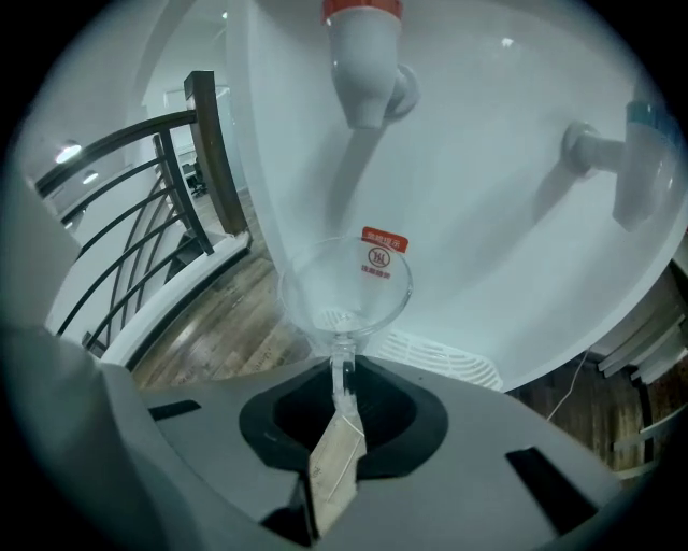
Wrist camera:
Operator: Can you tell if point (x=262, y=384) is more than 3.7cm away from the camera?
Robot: yes
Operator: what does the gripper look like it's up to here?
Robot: getting water from a dispenser
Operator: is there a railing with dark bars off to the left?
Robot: yes, there's a railing with dark bars on the left.
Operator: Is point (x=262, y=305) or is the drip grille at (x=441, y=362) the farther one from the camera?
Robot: point (x=262, y=305)
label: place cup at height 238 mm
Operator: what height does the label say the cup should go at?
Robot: 238 mm
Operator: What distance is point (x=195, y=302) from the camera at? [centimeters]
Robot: 77.7cm
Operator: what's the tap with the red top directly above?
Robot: the red-topped tap is above the clear cup.
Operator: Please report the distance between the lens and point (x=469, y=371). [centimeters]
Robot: 12.6cm
